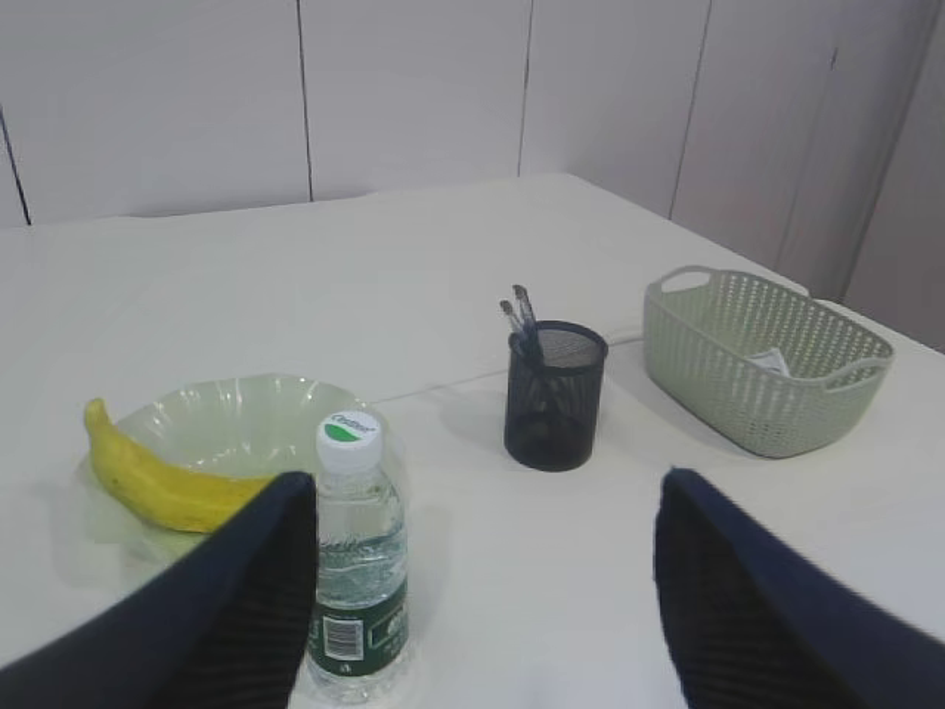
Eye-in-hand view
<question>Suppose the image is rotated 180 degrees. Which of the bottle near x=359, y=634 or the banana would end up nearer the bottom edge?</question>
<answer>The banana.</answer>
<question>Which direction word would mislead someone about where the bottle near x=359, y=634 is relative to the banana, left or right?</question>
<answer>Left.</answer>
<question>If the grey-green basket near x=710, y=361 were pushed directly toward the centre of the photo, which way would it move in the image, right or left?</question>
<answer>Left.</answer>
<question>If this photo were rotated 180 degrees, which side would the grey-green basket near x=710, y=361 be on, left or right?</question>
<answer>Left.</answer>
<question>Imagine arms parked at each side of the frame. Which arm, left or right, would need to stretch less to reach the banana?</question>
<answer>Left.</answer>
